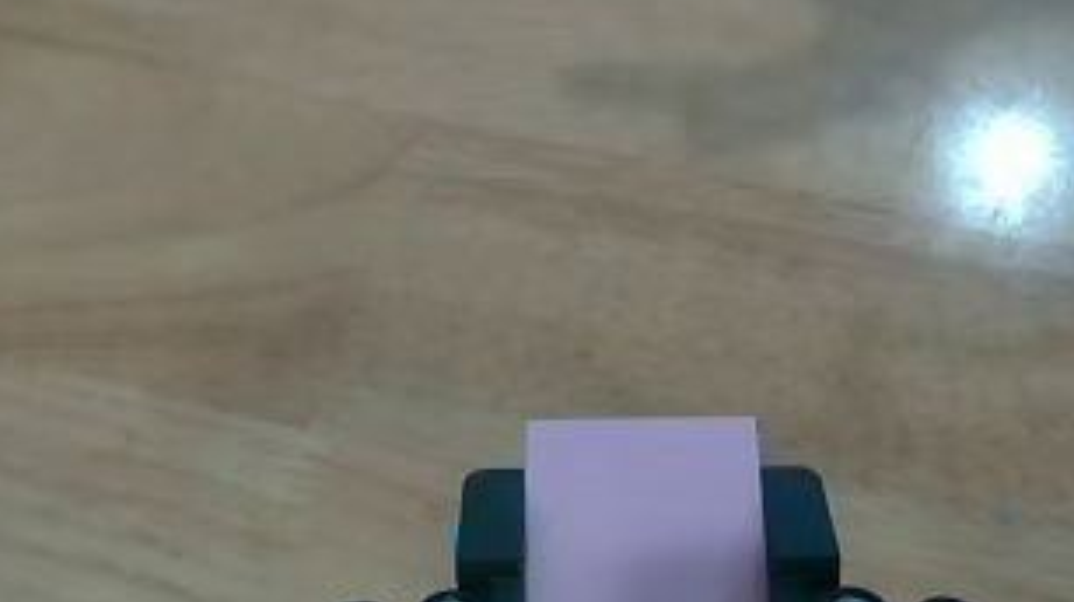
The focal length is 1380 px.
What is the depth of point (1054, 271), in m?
0.282
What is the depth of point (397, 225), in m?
0.297
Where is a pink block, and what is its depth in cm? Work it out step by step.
Location: (648, 554)
Edges: (525, 541), (759, 536)
Size in pixels = sqrt((759 - 525)**2 + (541 - 536)**2) = 234 px
Real size ~ 2.9 cm
Distance from the camera = focal length * real size / size in pixels = 1380 * 2.9 / 234 = 17.1 cm
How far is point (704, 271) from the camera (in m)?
0.287
